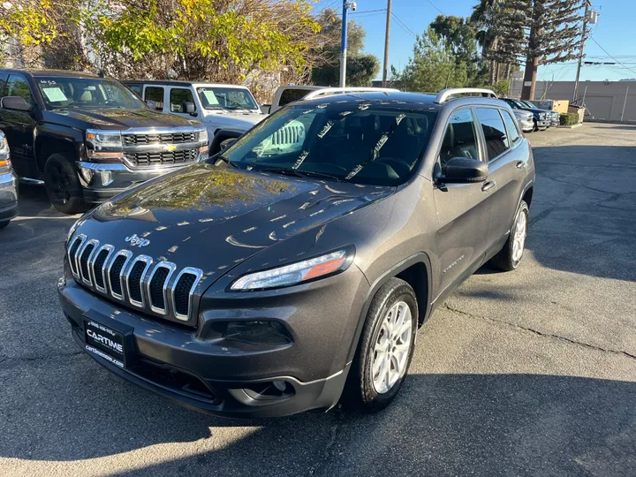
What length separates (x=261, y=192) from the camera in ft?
9.87

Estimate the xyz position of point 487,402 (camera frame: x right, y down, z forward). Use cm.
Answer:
(100, 97, 295)

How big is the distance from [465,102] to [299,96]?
9.17 m

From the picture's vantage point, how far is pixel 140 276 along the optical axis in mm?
2307

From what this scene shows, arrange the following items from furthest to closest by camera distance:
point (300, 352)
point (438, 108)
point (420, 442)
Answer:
1. point (438, 108)
2. point (420, 442)
3. point (300, 352)

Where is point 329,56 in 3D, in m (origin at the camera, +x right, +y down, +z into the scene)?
(0.59, -9.63, 26.48)

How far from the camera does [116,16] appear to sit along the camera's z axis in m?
13.4

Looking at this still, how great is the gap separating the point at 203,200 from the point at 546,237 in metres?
5.02

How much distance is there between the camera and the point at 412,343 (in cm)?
301

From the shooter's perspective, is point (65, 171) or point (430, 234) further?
point (65, 171)

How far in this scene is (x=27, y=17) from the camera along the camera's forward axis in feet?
35.4

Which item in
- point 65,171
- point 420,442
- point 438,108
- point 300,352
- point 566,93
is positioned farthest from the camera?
point 566,93

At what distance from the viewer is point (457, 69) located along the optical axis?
30422 mm

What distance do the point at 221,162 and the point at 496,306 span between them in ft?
8.54

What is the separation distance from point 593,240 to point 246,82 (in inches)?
537

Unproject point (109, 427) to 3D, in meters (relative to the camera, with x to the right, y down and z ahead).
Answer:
(-1.11, 1.01, 2.66)

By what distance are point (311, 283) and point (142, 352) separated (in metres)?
0.84

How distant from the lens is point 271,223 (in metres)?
2.54

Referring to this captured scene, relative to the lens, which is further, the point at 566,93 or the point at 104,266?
the point at 566,93

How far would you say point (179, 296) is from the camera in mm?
2217

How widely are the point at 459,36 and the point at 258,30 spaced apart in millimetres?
33447

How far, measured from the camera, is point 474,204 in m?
3.59
